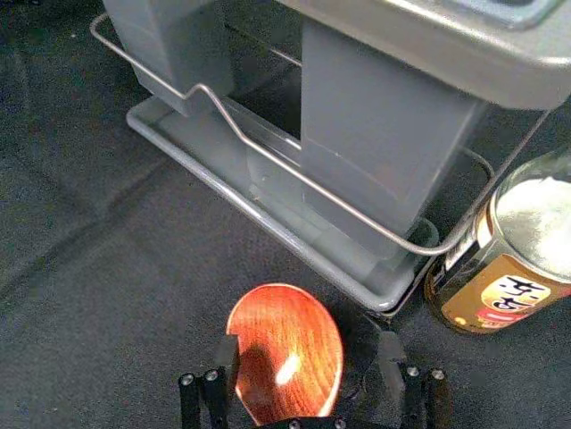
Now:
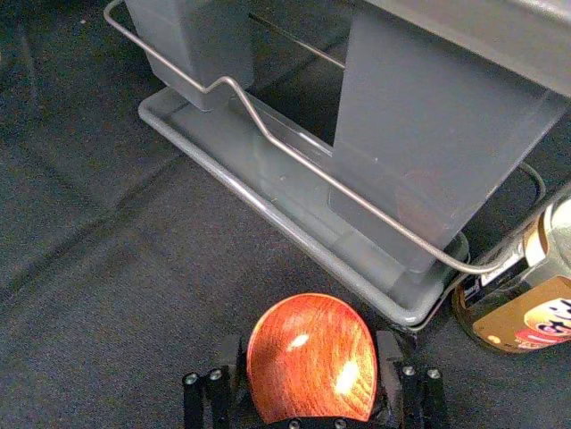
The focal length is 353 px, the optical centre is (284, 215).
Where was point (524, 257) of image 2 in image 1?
[476, 241]
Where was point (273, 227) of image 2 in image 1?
[255, 224]
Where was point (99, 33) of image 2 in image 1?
[89, 47]
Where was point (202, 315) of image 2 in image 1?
[189, 308]
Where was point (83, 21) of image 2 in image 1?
[73, 35]
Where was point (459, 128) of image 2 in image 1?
[400, 123]
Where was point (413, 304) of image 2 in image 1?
[386, 291]
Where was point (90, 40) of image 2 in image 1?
[80, 54]
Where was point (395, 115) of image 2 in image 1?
[349, 114]
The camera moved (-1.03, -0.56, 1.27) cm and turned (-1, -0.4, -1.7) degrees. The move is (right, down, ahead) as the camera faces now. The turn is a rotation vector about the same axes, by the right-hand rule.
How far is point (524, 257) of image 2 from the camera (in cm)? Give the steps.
Same point in image 1: (476, 241)
Lens distortion: small
Without the rotation = (476, 241) rotated by (1, 0.4, 1.7) degrees = (478, 241)
Shift in x = 478 − 524 = -46 px
Pixels from centre = 478 − 284 = 194 px
Depth = (focal length × move right − pixels from centre × move ahead) ÷ shift = (353 × (-1.03) − 194 × 1.27) ÷ (-46) = (-363.59 − 246.38) ÷ (-46) = -609.97 ÷ (-46) = 13.3 cm
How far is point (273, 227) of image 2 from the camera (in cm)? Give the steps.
Same point in image 1: (255, 224)
Lens distortion: small
Without the rotation = (255, 224) rotated by (1, 0.4, 1.7) degrees = (257, 217)
Shift in x = 257 − 273 = -16 px
Pixels from centre = 257 − 284 = -27 px
Depth = (focal length × move right − pixels from centre × move ahead) ÷ shift = (353 × (-1.03) − (-27) × 1.27) ÷ (-16) = (-363.59 − (-34.29)) ÷ (-16) = -329.3 ÷ (-16) = 20.6 cm
